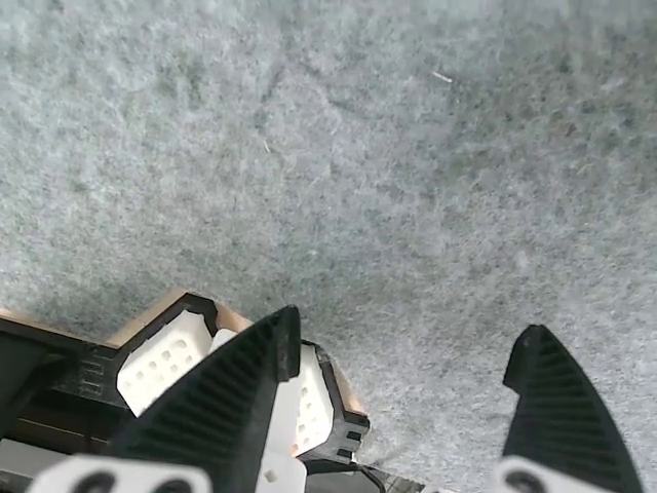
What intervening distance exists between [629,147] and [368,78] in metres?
0.097

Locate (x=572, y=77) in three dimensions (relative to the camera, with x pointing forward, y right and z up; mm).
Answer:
(154, 77, 56)

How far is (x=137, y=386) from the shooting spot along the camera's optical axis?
229 mm

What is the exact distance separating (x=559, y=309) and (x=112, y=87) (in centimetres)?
20.3

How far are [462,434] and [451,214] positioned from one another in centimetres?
14.2

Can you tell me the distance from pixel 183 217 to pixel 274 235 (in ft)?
0.128

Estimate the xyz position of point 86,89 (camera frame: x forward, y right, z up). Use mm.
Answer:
(167, -91, 57)

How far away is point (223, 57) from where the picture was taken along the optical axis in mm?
158

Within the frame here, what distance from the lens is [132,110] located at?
6.71 inches

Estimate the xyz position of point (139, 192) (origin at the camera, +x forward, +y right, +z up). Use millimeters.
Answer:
(189, -81, 22)

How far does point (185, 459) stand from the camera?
0.261 ft

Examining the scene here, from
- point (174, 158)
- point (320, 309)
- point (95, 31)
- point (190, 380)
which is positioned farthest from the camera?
point (320, 309)

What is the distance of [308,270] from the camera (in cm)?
20.2

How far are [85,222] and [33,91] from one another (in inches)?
2.16

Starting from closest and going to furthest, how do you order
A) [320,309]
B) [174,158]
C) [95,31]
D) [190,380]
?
1. [190,380]
2. [95,31]
3. [174,158]
4. [320,309]

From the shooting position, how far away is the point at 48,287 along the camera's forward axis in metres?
0.220

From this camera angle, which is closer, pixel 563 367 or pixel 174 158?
pixel 563 367

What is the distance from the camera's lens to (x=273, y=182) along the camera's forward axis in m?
0.182

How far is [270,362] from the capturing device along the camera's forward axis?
106 millimetres

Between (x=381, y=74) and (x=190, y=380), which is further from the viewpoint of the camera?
(x=381, y=74)

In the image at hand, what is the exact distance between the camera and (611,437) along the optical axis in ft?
0.273

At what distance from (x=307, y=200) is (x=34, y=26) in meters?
0.111

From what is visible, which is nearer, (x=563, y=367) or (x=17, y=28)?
(x=563, y=367)
